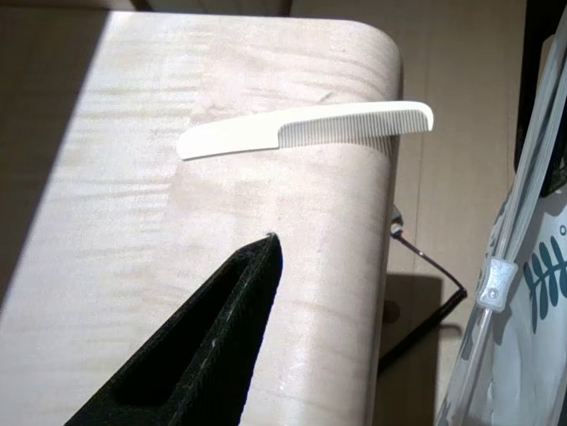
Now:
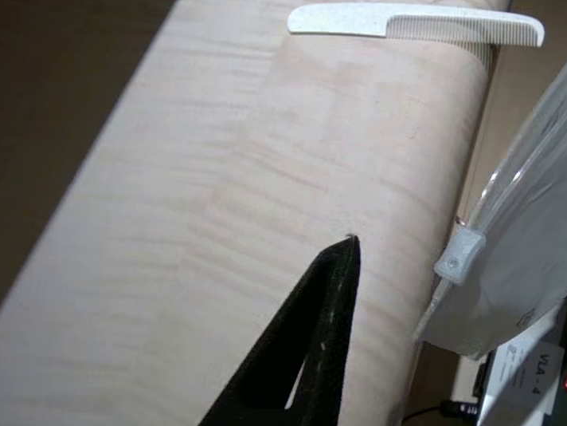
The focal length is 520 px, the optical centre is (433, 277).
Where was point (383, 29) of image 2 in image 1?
[275, 140]
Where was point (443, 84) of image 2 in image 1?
[343, 185]
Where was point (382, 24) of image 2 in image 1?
[273, 135]
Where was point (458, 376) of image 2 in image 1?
[437, 400]
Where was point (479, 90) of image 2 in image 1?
[381, 180]
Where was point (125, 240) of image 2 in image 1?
[48, 413]
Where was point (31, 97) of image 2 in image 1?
out of view
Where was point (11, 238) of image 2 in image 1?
out of view
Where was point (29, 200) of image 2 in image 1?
out of view
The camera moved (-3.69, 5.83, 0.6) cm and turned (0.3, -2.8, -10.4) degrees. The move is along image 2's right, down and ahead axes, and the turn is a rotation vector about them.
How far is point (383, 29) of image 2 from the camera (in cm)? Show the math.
Match in image 1: (275, 140)
Lens distortion: small
Without the rotation = (275, 140) rotated by (-0.3, 2.8, 10.4) degrees = (329, 121)
Shift in y = 121 - 29 = 92 px
Pixels from centre = 121 - 277 = -156 px
Depth = (focal length * move down - pixels from centre * move ahead) / shift = (520 * 5.83 - (-156) * 0.6) / 92 = (3031.6 - (-93.6)) / 92 = 3125.2 / 92 = 34.0 cm
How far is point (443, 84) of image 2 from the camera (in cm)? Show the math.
Match in image 1: (343, 185)
Lens distortion: small
Without the rotation = (343, 185) rotated by (-0.3, 2.8, 10.4) degrees = (387, 176)
Shift in y = 176 - 84 = 92 px
Pixels from centre = 176 - 277 = -101 px
Depth = (focal length * move down - pixels from centre * move ahead) / shift = (520 * 5.83 - (-101) * 0.6) / 92 = (3031.6 - (-60.6)) / 92 = 3092.2 / 92 = 33.6 cm
